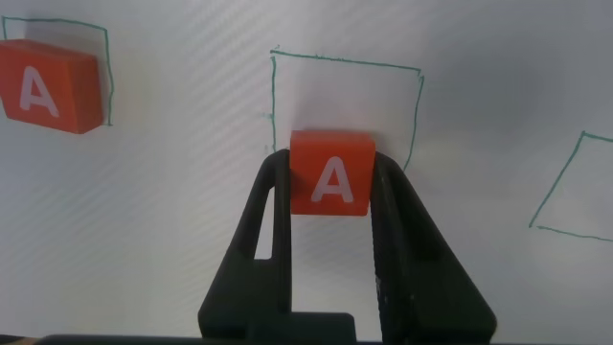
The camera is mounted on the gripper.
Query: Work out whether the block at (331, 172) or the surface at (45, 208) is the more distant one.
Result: surface at (45, 208)
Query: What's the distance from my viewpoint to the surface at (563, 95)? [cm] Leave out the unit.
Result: 11.3
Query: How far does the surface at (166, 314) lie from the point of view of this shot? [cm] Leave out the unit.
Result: 18.9
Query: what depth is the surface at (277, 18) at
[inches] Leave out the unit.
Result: 4.3
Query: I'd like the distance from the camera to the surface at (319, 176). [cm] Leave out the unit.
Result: 11.6
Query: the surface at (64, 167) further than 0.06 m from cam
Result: Yes.
